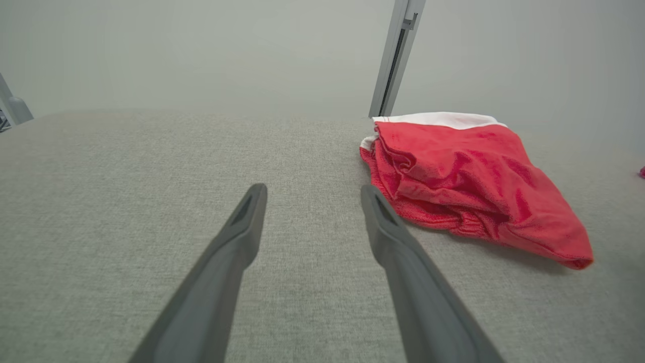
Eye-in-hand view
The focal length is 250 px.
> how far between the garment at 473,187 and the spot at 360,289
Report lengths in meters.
0.109 m
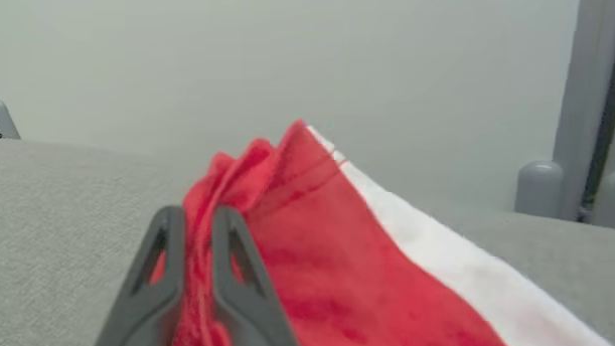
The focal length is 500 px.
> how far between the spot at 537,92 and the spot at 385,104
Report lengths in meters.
0.147 m
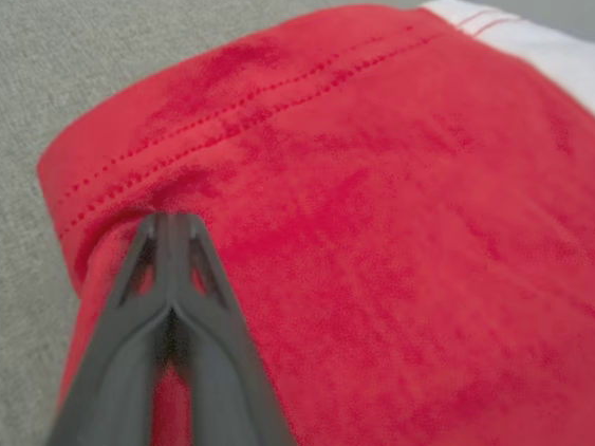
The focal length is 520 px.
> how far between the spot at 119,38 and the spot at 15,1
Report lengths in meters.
0.042 m
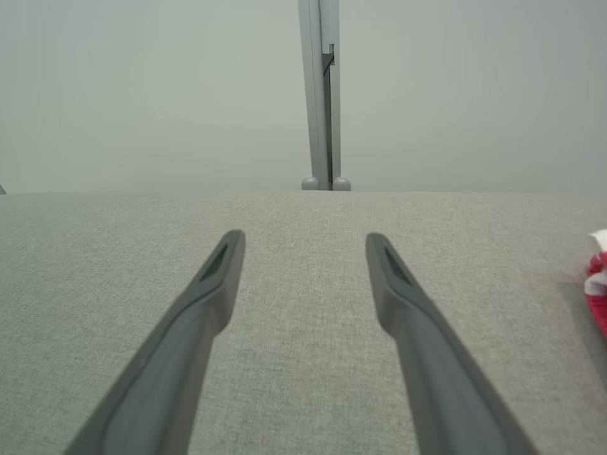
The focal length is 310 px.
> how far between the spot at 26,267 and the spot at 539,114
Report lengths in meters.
0.758 m
